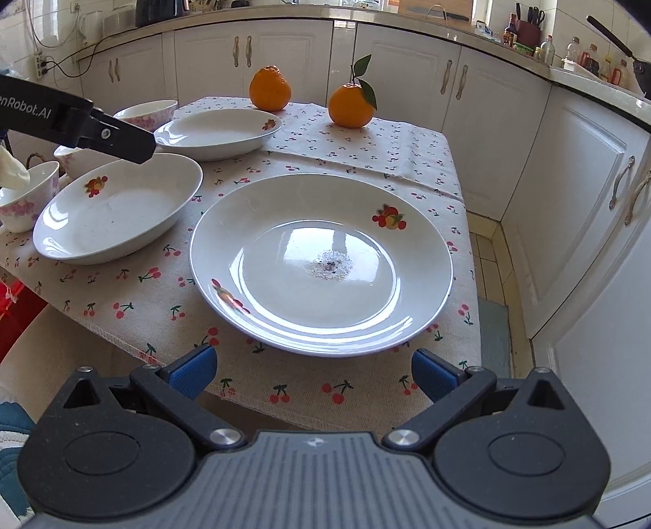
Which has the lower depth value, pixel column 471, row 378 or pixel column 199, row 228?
Pixel column 471, row 378
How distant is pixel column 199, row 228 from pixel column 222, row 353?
3.5 in
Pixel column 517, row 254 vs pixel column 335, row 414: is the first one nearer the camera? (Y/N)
N
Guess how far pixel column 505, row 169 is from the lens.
39.0 in
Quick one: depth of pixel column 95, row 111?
3.5 in
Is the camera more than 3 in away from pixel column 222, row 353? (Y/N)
Y
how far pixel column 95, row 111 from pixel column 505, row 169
51.3 in
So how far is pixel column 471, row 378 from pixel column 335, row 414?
3.5 in
